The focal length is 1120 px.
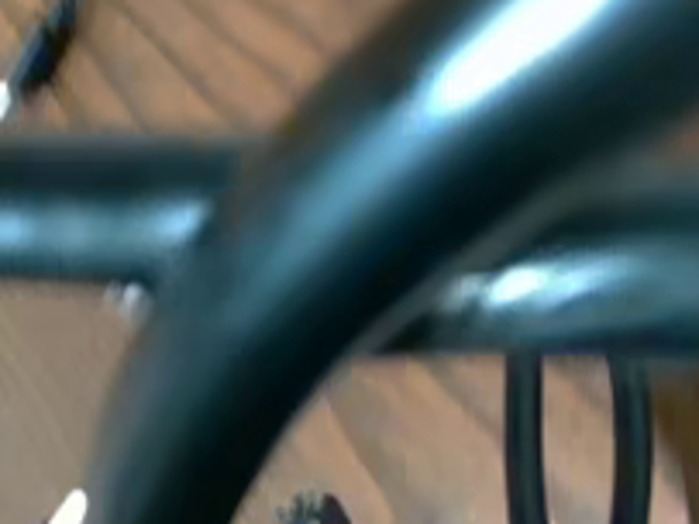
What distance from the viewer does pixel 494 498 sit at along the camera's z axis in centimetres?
16.3

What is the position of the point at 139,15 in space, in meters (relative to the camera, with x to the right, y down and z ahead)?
(-0.047, -0.055, 0.243)

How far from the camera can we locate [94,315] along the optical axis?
0.762ft

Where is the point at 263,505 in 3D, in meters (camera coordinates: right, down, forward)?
(-0.015, 0.041, 0.191)

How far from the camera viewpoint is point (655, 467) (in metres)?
0.149

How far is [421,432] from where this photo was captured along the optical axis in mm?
173

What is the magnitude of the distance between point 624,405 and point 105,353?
11.5 centimetres

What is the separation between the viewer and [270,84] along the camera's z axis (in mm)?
211

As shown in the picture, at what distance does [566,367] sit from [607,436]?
0.037ft

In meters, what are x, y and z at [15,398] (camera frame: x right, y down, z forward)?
(-0.075, 0.030, 0.246)

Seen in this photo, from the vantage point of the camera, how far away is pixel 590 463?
15.4cm

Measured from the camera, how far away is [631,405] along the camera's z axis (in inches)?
5.93

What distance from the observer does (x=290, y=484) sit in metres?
0.188

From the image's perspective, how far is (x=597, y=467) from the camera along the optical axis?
0.505 ft
